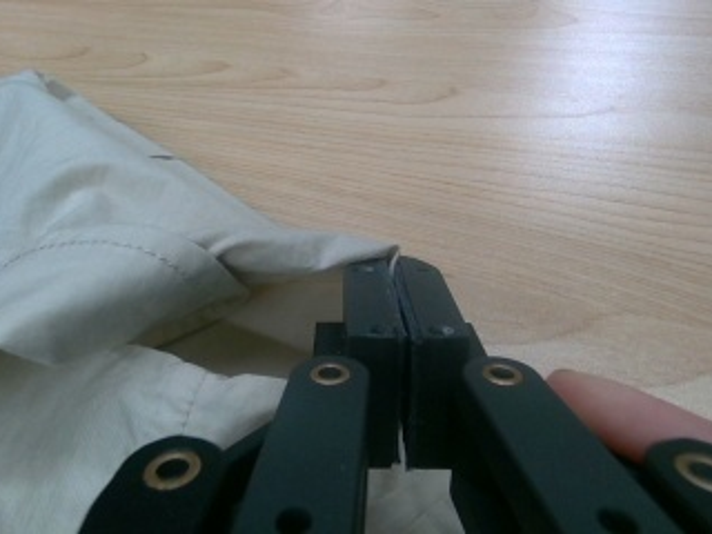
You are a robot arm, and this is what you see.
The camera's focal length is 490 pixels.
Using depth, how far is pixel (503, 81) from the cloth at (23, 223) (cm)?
20 centimeters
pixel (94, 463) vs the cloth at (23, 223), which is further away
The cloth at (23, 223)
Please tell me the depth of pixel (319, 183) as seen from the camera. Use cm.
20 centimeters
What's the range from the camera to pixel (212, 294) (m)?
0.15 meters
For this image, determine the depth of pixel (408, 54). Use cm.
24 centimeters
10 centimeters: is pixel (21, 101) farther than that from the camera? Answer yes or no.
Yes
